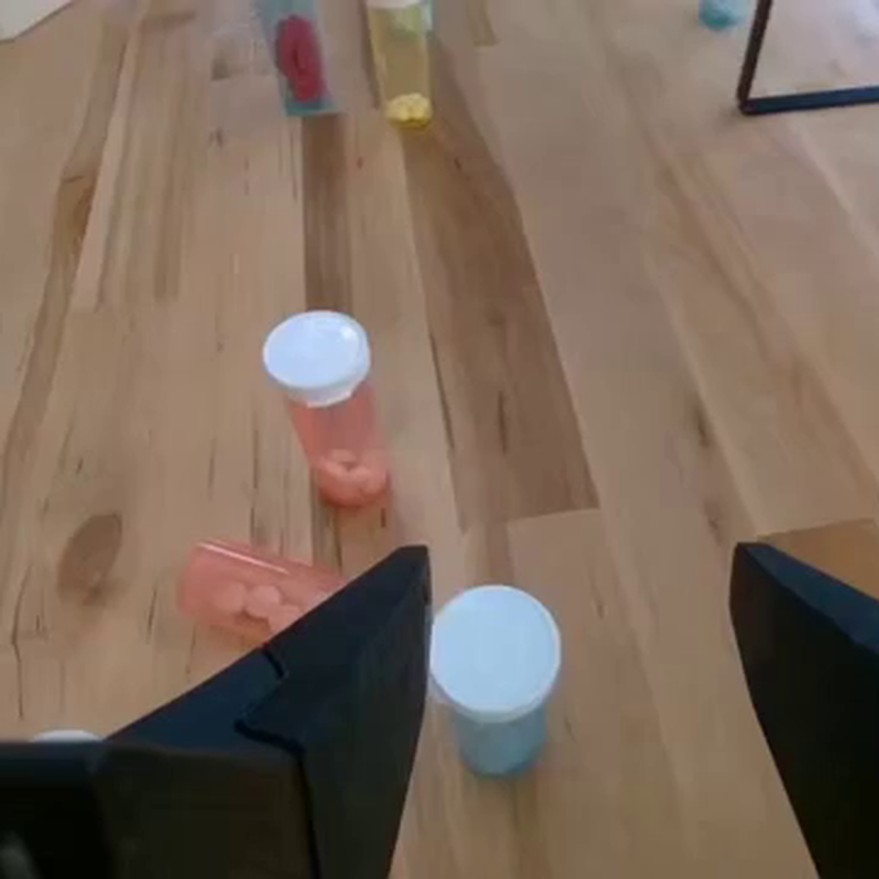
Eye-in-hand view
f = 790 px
What left/right and up/down correction puts the white-capped blue bottle seen at (496,677) dead ahead of the jaws (cm)? Number only. Count right and up as positive. -> (-1, -4)
Exercise: find the lateral displacement from the fingertips to the pink bottle seen at (328,401). Use cm. Number only. Positive means right. -> -6
The white-capped blue bottle seen at (496,677): still ahead of the fingertips after they advance 1 cm in the direction they face? Answer yes or no. -> yes
With 23 cm more along my pointing direction, would I still be short of the pink bottle seen at (328,401)? Answer yes or no. -> no
